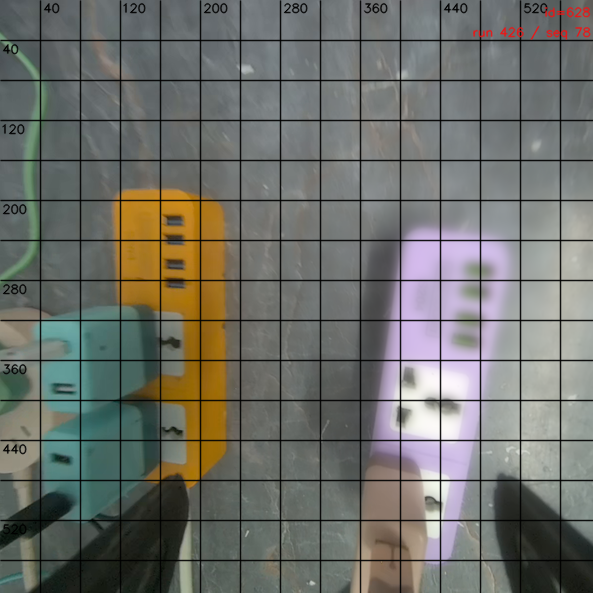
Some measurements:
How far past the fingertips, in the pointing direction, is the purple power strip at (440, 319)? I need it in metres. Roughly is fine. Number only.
0.07
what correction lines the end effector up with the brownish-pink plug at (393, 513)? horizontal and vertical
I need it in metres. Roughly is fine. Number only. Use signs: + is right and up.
(0.02, -0.04)
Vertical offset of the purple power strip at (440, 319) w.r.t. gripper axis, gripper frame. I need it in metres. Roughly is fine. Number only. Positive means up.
0.01
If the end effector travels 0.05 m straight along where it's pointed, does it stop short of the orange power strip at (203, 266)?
yep
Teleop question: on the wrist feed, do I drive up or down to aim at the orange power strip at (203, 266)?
up
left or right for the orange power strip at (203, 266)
left
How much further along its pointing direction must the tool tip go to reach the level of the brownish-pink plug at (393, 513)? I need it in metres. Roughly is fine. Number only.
0.02
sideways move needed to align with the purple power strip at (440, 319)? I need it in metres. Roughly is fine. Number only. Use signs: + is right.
0.05
